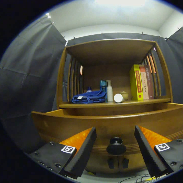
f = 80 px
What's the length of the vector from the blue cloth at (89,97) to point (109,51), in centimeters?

39.1

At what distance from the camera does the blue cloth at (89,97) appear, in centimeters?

46.5

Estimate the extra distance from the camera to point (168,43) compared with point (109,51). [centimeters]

35.0

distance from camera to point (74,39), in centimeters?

139.8

